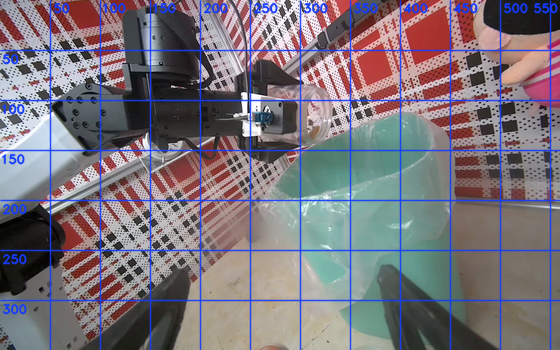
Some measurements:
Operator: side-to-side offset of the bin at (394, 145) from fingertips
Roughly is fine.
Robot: Right 183 millimetres.
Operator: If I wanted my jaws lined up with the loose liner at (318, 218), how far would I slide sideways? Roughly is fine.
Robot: Right 37 millimetres.
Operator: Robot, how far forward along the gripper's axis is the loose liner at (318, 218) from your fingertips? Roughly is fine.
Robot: 100 millimetres.
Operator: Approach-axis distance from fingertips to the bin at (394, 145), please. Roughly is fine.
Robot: 247 millimetres.
